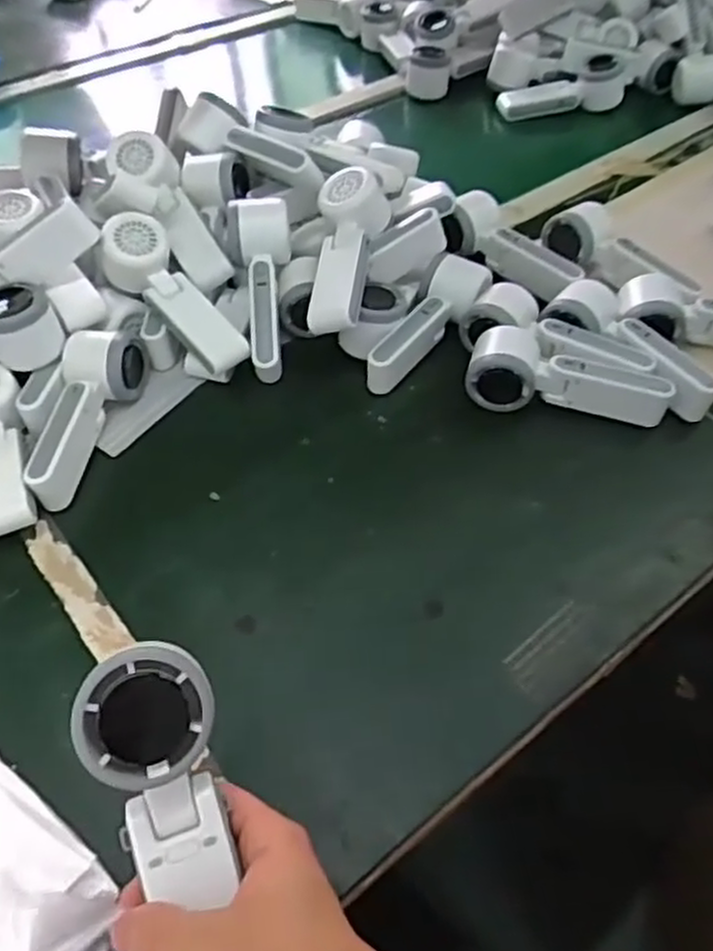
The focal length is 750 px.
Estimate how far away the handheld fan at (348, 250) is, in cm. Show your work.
Edges: (355, 166), (339, 332)
True span ≈ 14.7 cm
Span in pixels = sqrt((355 - 339)^2 + (332 - 166)^2) = 167 px
Depth = focal length * true span / span in pixels = 750 * 14.7 / 167 = 66.0 cm
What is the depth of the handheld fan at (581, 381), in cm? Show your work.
Edges: (469, 363), (671, 399)
True span ≈ 17.9 cm
Span in pixels = sqrt((671 - 469)^2 + (399 - 363)^2) = 205 px
Depth = focal length * true span / span in pixels = 750 * 17.9 / 205 = 65.5 cm
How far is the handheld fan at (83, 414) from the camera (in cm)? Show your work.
Edges: (115, 331), (56, 512)
True span ≈ 15.5 cm
Span in pixels = sqrt((115 - 56)^2 + (512 - 331)^2) = 190 px
Depth = focal length * true span / span in pixels = 750 * 15.5 / 190 = 61.2 cm
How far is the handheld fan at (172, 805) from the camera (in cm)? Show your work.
Edges: (145, 641), (185, 909)
True span ≈ 11.6 cm
Span in pixels = sqrt((185 - 145)^2 + (909 - 641)^2) = 271 px
Depth = focal length * true span / span in pixels = 750 * 11.6 / 271 = 32.1 cm
